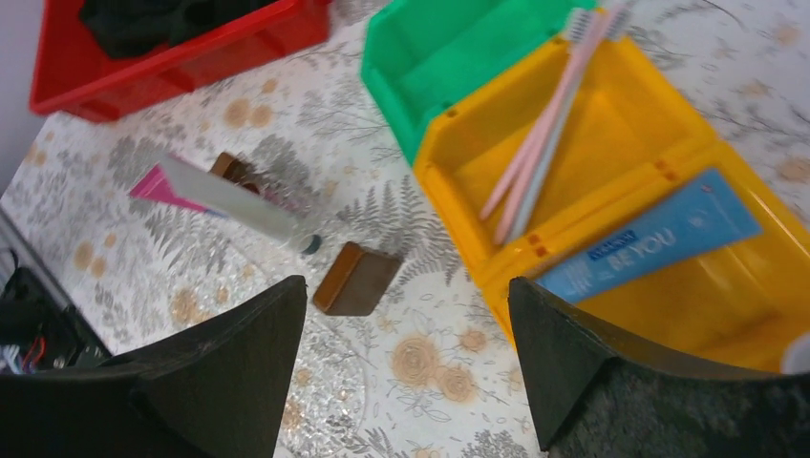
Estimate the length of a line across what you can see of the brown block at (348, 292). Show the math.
Real size ≈ 6.0 cm
Edges: (335, 315), (374, 252)
Size in the image = sqrt((374 - 335)^2 + (315 - 252)^2) = 74 px
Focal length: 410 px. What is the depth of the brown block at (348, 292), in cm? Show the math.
Depth = focal length * real size / size in the image = 410 * 6.0 / 74 = 33.2 cm
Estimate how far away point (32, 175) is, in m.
0.65
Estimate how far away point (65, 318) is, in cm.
54.9
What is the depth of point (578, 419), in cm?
8.8
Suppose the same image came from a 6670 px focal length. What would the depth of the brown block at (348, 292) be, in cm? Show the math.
Depth = focal length * real size / size in the image = 6670 * 6.0 / 74 = 540.8 cm
